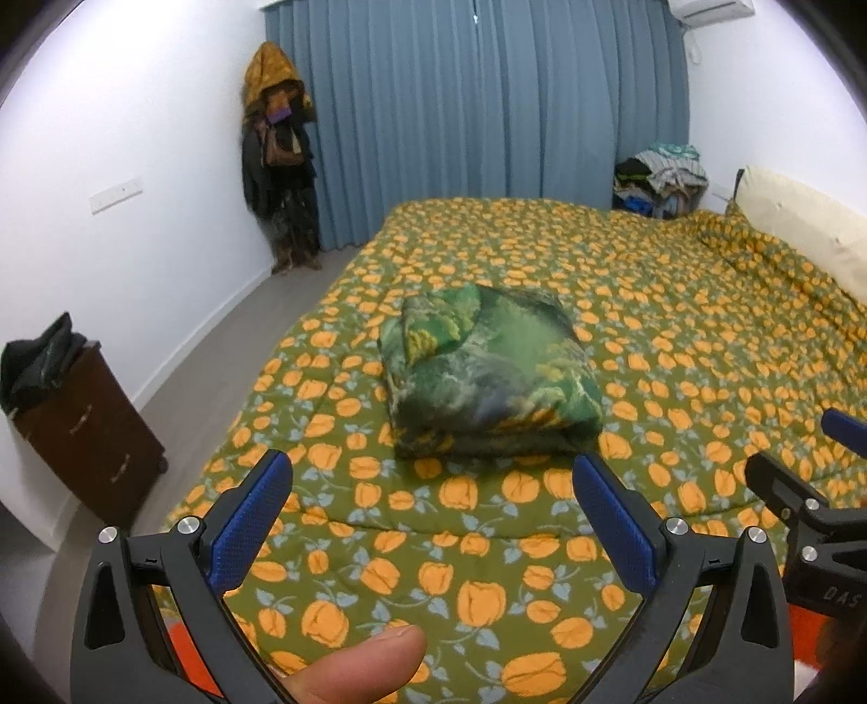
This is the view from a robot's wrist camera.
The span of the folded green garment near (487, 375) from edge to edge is 0.27 m.
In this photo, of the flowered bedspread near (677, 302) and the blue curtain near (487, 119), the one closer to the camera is the flowered bedspread.
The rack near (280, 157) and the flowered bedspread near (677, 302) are 2.21 m apart.
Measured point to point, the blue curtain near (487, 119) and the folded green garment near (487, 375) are 2.28 m apart.
